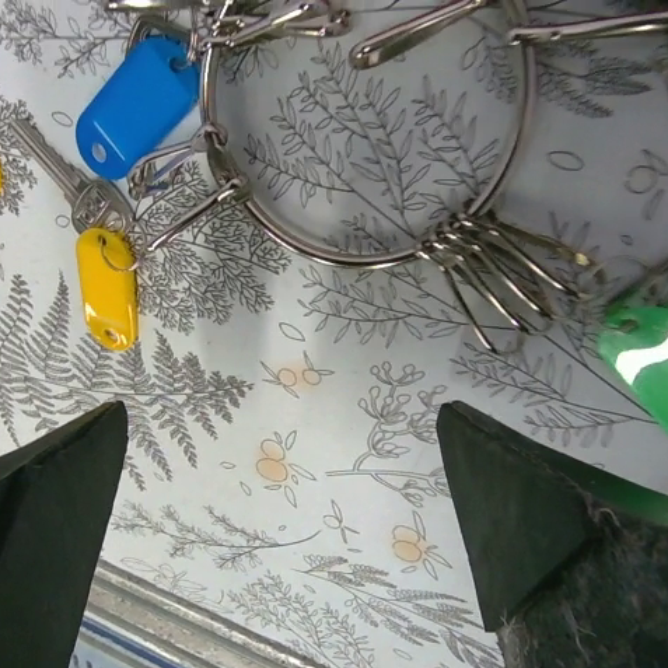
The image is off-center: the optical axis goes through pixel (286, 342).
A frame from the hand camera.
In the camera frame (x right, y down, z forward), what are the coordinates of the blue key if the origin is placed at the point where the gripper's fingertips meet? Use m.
(-0.038, -0.088, 0.003)

